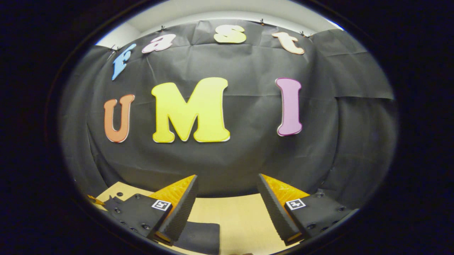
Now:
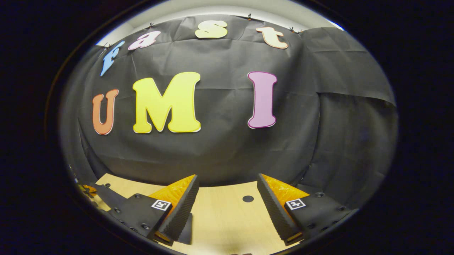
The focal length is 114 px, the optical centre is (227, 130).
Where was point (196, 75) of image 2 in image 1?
[223, 81]
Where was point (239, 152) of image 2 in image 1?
[267, 161]
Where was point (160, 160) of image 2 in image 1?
[183, 171]
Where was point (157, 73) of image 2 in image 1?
[179, 77]
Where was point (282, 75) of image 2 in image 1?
[305, 81]
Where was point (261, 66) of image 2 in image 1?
[285, 72]
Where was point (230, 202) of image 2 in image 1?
[257, 211]
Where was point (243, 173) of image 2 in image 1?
hidden
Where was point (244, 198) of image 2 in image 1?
hidden
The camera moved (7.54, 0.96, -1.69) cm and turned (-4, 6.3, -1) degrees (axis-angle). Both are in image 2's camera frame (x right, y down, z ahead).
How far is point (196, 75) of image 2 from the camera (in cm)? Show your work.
Same point in image 1: (223, 81)
Lens distortion: too large to triangulate
Depth ≈ 44.8 cm
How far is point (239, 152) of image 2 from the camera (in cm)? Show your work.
Same point in image 1: (267, 161)
Lens distortion: too large to triangulate
Depth ≈ 55.5 cm
